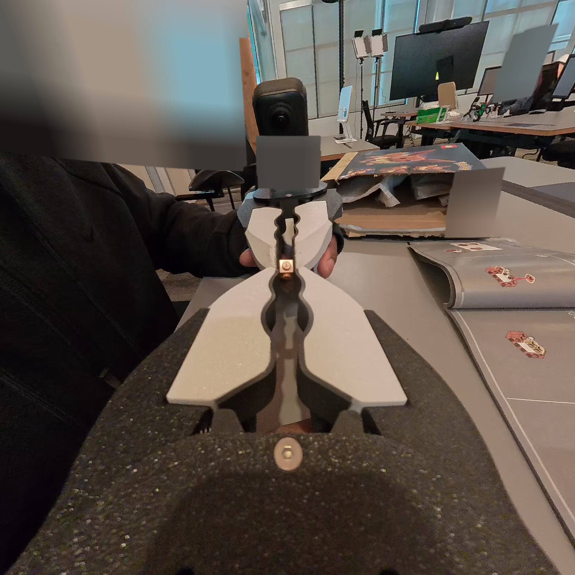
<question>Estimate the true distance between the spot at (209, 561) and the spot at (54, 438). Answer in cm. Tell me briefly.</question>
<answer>Around 19.5cm.</answer>
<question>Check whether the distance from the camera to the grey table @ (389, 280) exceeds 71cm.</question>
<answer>Nope.</answer>
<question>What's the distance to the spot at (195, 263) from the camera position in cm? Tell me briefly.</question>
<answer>Looks like 37.0cm.</answer>
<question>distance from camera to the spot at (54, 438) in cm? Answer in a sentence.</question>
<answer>I'd estimate 15.9cm.</answer>
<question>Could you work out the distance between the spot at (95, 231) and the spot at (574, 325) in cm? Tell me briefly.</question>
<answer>roughly 45.5cm</answer>
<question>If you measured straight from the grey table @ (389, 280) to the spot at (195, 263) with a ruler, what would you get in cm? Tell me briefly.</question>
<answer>About 27.9cm.</answer>
